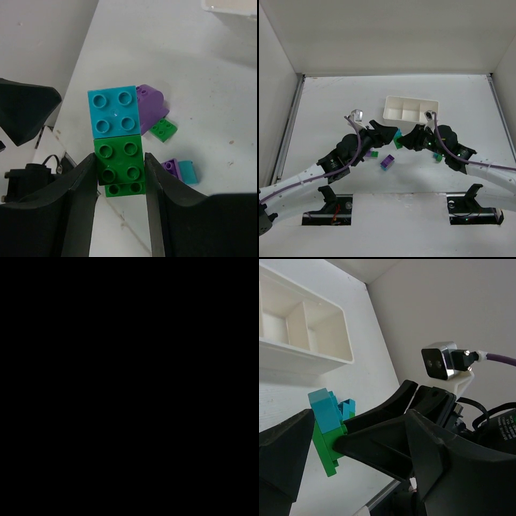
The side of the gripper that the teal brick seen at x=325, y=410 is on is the left.
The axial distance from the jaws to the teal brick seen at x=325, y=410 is 25 millimeters.
